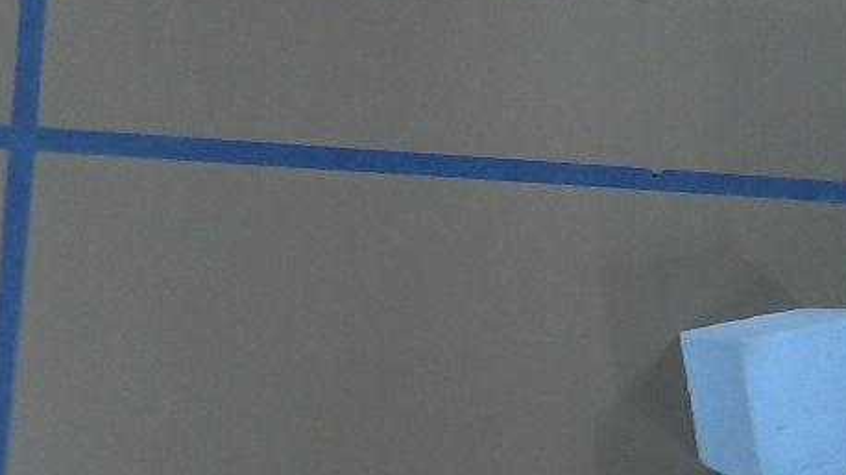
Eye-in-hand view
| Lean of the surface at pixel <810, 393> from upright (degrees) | 85° |
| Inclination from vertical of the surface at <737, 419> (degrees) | 1° |
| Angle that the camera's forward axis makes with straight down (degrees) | 6° |
